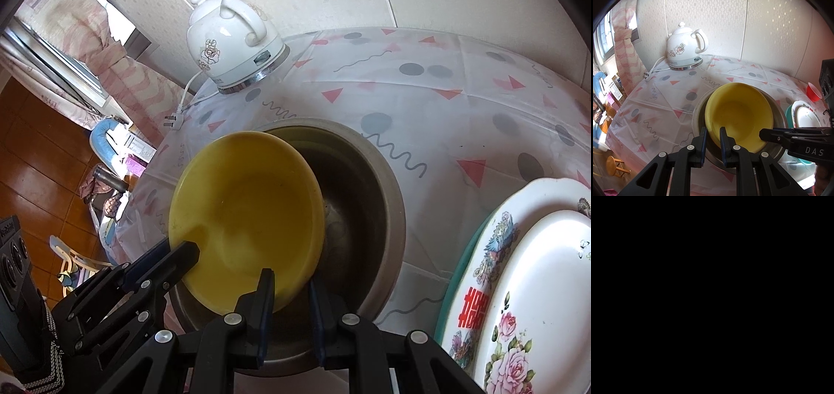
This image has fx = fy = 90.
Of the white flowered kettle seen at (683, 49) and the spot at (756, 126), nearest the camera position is the spot at (756, 126).
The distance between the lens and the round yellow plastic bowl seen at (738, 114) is 17 cm.
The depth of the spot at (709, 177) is 12 cm.
